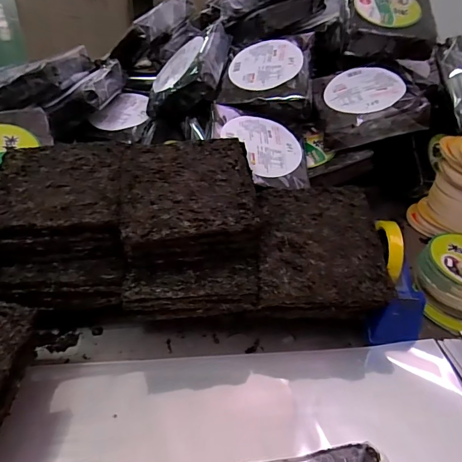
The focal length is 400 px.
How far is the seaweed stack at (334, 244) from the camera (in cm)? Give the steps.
Opposite edges: (258, 285), (394, 286)
Real span ≈ 20.1 cm
Span in pixels = sqrt((394 - 258)^2 + (286 - 285)^2) = 136 px
Distance = focal length * real span / span in pixels = 400 * 20.1 / 136 = 59.1 cm
